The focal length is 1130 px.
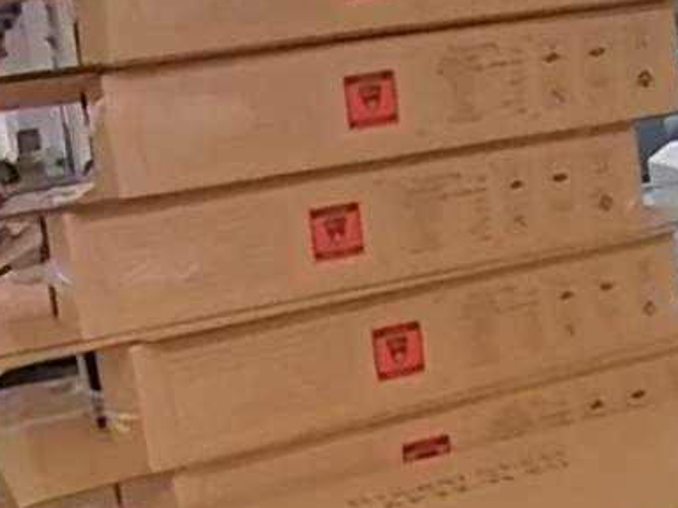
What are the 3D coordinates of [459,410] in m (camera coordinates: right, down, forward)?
(0.191, 0.246, 1.784)

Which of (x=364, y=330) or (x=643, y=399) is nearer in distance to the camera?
(x=364, y=330)

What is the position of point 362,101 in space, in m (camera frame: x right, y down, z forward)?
(0.037, -0.235, 1.727)

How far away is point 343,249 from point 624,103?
56.5 cm

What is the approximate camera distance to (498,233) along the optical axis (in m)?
1.825

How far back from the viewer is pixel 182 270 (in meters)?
1.725

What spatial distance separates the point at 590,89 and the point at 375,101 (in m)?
0.397

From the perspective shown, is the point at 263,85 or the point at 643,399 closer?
the point at 263,85

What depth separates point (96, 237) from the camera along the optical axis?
1680 millimetres

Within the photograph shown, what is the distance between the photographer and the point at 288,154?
1776 millimetres

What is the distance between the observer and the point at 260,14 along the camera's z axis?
5.873 ft

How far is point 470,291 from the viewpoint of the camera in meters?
1.750

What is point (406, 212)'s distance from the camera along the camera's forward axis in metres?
1.735

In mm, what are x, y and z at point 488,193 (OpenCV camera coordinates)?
(237, -97, 1789)

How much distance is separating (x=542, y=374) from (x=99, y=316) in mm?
712

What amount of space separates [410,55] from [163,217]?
1.473ft

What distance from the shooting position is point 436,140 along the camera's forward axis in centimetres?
181.9

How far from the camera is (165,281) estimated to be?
68.25 inches

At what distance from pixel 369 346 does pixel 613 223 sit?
1.672ft

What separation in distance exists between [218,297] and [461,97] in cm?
49.8

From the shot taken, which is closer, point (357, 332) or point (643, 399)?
point (357, 332)
